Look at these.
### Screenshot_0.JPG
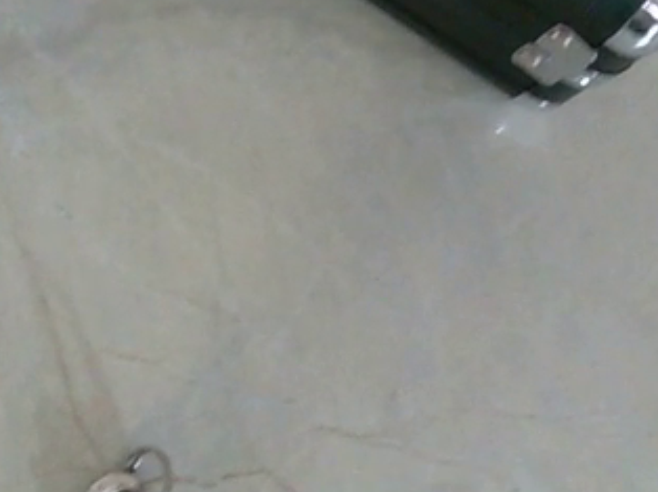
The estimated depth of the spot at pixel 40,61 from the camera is 198 mm.
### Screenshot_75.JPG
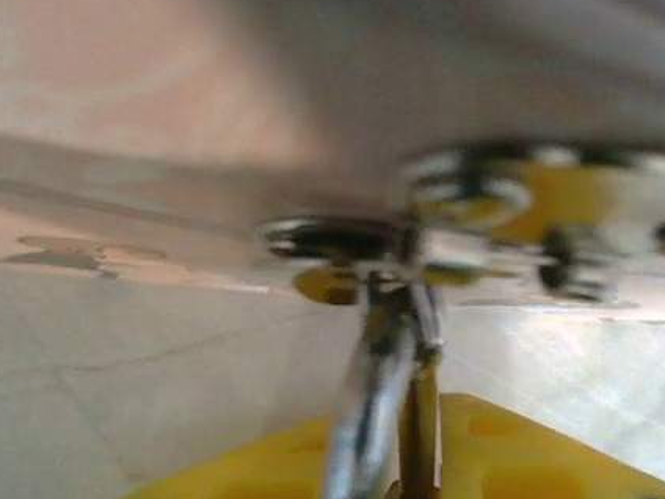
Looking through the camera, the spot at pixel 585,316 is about 125 mm away.
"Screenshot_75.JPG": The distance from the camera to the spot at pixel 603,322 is 130 mm.
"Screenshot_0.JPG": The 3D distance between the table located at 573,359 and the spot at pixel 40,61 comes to 159 mm.
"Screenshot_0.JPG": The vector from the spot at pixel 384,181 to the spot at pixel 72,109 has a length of 80 mm.
